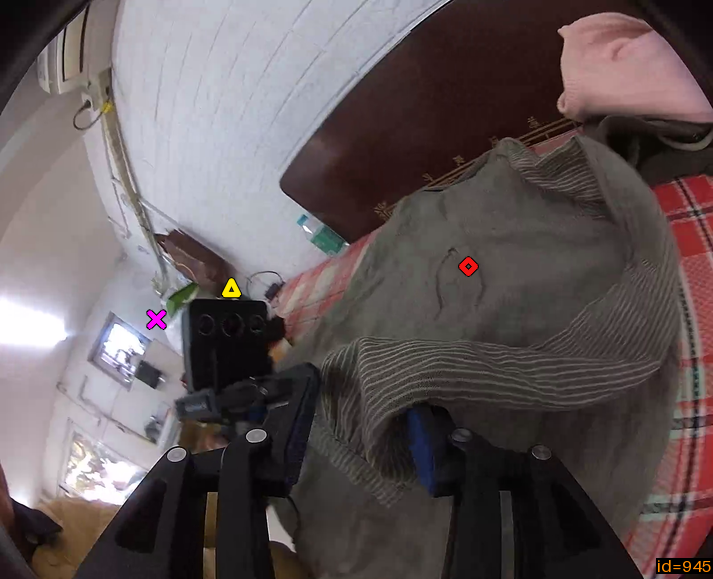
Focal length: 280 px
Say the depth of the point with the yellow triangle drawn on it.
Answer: approximately 1313 mm
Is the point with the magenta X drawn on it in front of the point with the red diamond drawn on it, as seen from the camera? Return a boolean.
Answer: false
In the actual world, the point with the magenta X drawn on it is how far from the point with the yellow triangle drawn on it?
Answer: approximately 1484 mm
